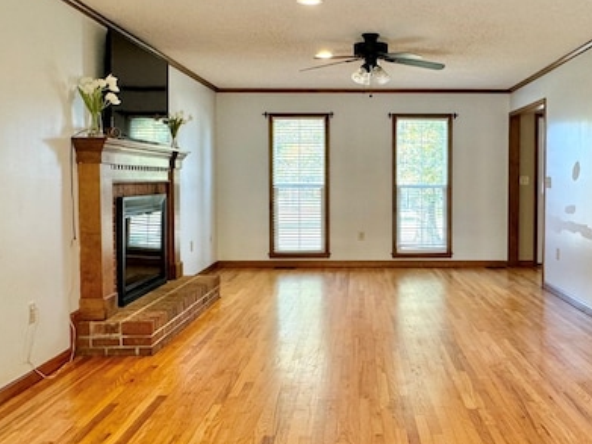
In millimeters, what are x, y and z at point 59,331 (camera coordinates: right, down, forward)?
(-1530, 711, 3956)

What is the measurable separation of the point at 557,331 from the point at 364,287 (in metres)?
2.47

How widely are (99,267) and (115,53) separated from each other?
1.63 metres

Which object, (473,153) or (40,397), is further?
(473,153)

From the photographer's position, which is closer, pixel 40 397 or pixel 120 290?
pixel 40 397

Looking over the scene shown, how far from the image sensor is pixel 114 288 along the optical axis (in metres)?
4.46

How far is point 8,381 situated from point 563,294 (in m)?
4.83

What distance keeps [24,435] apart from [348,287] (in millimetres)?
4027

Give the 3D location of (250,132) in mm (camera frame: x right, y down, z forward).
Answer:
(-607, -1246, 7875)

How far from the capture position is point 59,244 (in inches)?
154

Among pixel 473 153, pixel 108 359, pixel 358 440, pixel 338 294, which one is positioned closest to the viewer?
pixel 358 440

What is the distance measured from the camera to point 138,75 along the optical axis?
479 centimetres

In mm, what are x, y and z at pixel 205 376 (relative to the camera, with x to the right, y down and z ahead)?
(-546, 953, 3617)

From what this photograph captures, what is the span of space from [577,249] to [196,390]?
12.5 feet

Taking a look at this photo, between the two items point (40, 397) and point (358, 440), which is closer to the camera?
point (358, 440)

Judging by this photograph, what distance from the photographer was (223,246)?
8.06 m

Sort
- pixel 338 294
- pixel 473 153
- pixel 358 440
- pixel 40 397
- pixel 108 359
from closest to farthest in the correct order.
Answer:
pixel 358 440
pixel 40 397
pixel 108 359
pixel 338 294
pixel 473 153

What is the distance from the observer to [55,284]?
3.87 metres

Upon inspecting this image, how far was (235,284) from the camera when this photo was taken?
686cm

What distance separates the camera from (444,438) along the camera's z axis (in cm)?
259

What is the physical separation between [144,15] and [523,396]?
12.1ft

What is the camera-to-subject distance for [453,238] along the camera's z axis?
7.71 meters

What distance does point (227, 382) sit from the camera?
3.49m
